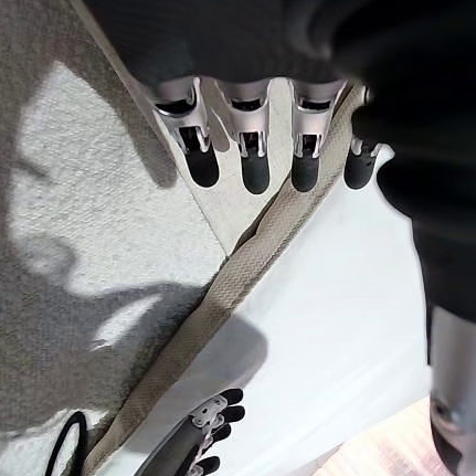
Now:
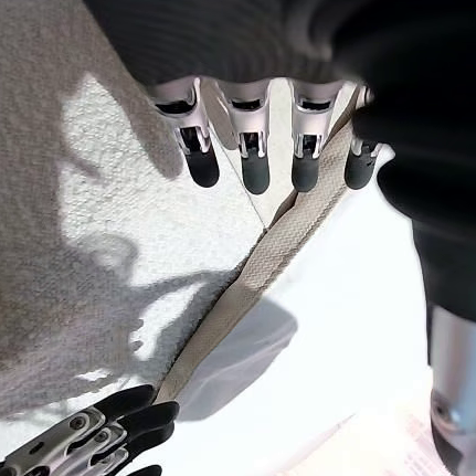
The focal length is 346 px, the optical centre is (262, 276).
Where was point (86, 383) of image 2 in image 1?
[30, 410]
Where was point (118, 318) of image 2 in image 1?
[67, 340]
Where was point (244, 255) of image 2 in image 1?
[208, 281]
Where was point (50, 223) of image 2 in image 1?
[1, 234]
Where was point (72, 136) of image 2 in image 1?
[31, 148]
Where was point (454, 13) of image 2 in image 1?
on the gripper
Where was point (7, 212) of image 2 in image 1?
out of view
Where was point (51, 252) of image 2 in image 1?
out of view
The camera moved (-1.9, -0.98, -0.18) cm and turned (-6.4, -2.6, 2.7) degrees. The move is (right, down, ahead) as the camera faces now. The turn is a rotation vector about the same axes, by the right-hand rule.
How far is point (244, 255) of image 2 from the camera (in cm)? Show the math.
In image 1: (208, 281)
Lens distortion: small
With the camera's turn undone = (208, 281) rotated by (6.4, 2.6, -2.7) degrees = (223, 245)
Shift in x = 223 - 244 = -21 px
Pixels from centre = 223 - 262 = -39 px
Depth = (focal length · move right - pixels from centre · move ahead) / shift = (346 · (-1.9) - (-39) · (-0.18)) / (-21) = (-657.4 - 7.02) / (-21) = -664.42 / (-21) = 31.6 cm
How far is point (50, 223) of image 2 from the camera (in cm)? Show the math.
In image 1: (1, 234)
Lens distortion: small
With the camera's turn undone = (1, 234) rotated by (6.4, 2.6, -2.7) degrees = (18, 208)
Shift in x = 18 - 50 = -32 px
Pixels from centre = 18 - 262 = -244 px
Depth = (focal length · move right - pixels from centre · move ahead) / shift = (346 · (-1.9) - (-244) · (-0.18)) / (-32) = (-657.4 - 43.92) / (-32) = -701.32 / (-32) = 21.9 cm
